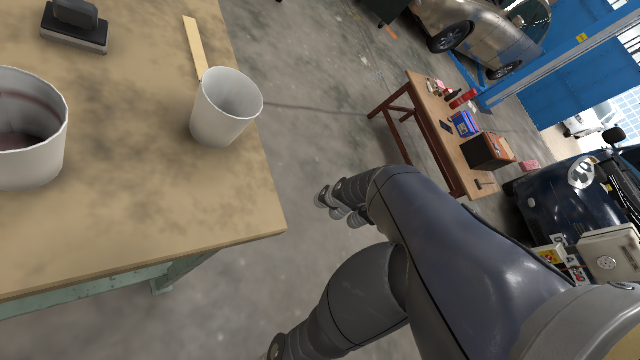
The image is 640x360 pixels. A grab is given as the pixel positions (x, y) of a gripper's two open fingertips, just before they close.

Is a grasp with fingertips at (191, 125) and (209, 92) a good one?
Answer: Yes

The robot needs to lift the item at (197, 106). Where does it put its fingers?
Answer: [[188, 103], [249, 133]]

